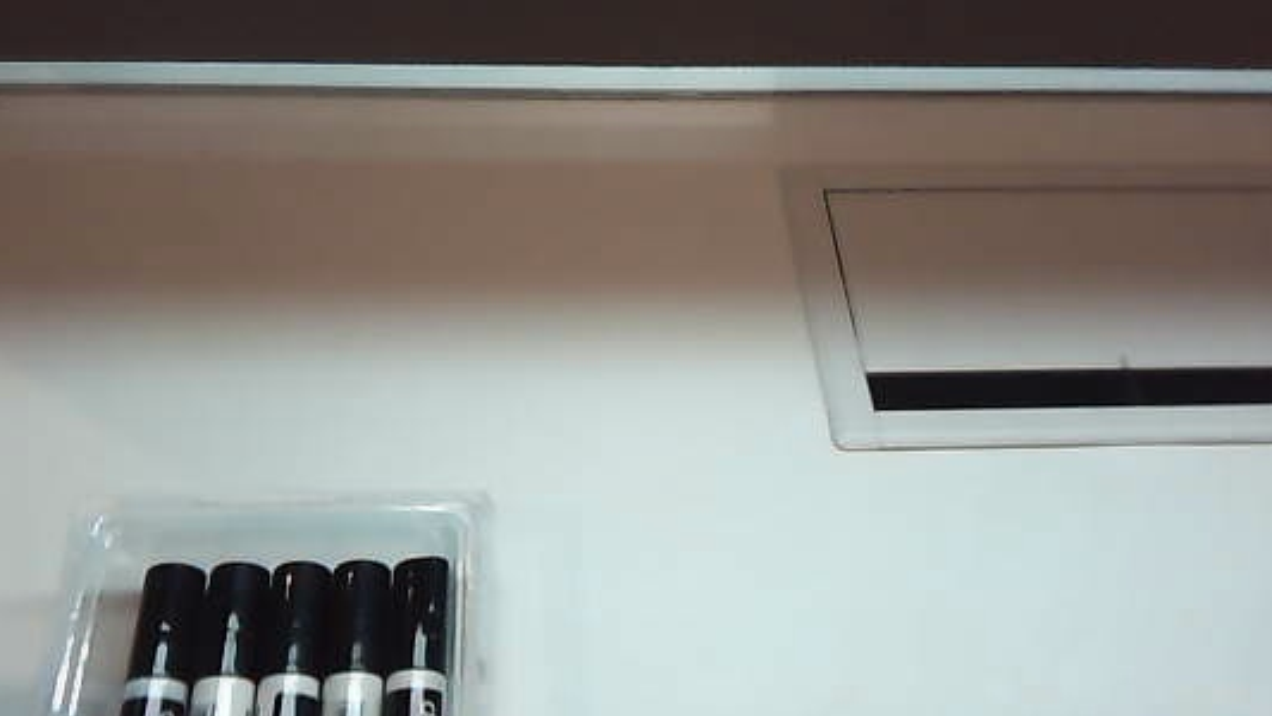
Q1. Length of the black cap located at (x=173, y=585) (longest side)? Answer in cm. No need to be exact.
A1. I'd say 3 cm.

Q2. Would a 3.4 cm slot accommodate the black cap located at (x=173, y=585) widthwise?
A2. yep

